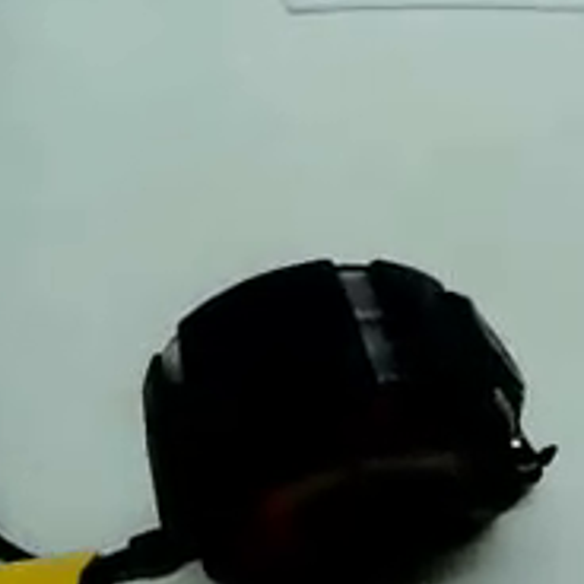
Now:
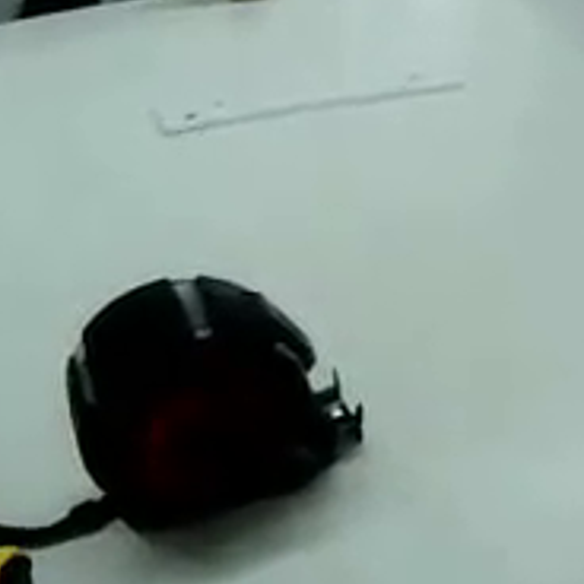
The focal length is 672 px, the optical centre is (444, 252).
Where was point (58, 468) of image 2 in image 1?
[117, 479]
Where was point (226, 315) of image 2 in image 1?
[424, 342]
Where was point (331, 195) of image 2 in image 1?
[494, 120]
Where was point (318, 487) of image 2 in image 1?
[475, 542]
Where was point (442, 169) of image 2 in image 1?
out of view
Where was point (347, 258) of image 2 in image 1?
[516, 209]
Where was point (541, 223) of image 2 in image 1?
out of view
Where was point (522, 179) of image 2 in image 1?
out of view
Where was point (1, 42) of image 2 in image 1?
out of view
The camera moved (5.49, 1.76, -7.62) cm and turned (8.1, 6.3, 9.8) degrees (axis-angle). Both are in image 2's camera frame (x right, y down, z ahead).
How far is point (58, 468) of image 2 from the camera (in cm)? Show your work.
Match in image 1: (117, 479)
Lens distortion: too large to triangulate
Depth ≈ 23.4 cm
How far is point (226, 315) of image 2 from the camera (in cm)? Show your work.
Match in image 1: (424, 342)
Lens distortion: too large to triangulate
Depth ≈ 20.3 cm
